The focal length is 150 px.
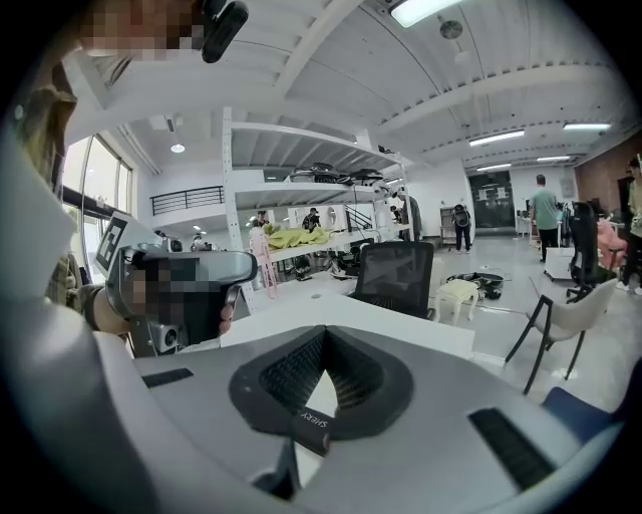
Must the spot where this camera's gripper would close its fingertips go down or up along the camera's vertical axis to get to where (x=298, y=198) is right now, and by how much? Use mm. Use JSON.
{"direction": "up", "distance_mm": 535}

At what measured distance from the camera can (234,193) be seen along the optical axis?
0.72 metres

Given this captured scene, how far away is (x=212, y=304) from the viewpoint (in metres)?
0.15

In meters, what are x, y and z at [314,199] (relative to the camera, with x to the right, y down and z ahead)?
(-0.106, -0.528, 1.470)

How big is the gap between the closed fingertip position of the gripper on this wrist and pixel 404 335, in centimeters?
44.8

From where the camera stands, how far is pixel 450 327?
36.6cm

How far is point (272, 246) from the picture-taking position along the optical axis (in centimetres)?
110.1

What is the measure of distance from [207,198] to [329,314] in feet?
24.28

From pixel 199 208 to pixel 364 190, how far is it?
6960mm

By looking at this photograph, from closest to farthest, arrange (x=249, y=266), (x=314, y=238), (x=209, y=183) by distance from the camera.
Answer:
(x=249, y=266), (x=314, y=238), (x=209, y=183)

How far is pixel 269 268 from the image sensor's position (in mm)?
836

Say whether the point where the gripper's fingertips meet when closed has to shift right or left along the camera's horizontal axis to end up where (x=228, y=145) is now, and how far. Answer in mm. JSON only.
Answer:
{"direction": "left", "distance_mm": 546}

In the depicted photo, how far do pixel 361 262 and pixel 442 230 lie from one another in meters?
4.74

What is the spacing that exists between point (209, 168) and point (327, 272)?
702.1cm

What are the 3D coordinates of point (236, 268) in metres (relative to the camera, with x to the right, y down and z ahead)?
(-0.085, 0.016, 0.132)

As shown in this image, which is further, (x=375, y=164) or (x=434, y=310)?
(x=375, y=164)

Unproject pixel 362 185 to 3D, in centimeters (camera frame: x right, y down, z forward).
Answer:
(39.0, -68.9, 146.7)

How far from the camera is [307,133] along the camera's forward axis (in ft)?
3.13

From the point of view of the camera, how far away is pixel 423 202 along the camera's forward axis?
14.508ft

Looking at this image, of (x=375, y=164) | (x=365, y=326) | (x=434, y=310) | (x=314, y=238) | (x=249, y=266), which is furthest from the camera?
(x=375, y=164)

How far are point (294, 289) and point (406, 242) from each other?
3.154 feet

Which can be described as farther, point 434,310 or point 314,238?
point 314,238

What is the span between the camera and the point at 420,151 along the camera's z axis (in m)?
3.23

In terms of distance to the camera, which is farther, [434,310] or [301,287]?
[301,287]

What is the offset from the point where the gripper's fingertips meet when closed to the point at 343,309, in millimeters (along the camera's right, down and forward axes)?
(90, 205, 537)

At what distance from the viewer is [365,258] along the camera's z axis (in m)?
1.02

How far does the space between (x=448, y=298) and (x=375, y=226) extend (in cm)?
146.8
